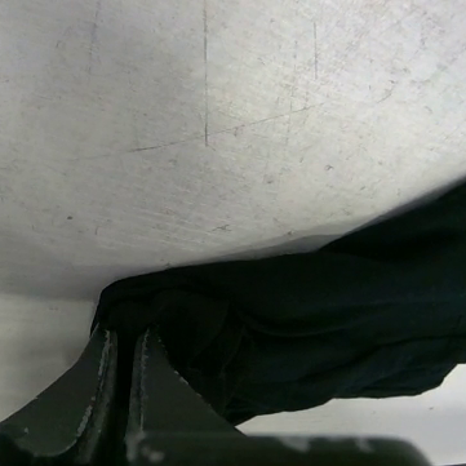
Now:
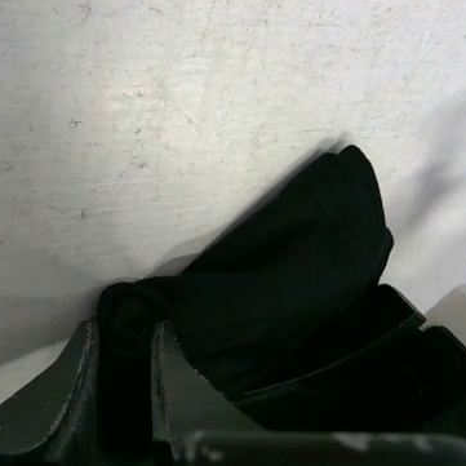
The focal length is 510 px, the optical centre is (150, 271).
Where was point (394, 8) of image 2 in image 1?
out of view
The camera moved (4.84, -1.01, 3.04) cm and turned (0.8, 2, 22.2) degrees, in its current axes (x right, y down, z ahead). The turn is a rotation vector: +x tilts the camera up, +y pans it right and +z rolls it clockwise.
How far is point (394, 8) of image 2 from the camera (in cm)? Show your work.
Match in image 1: out of view, so can't triangulate
Depth by eye: about 15.1 cm
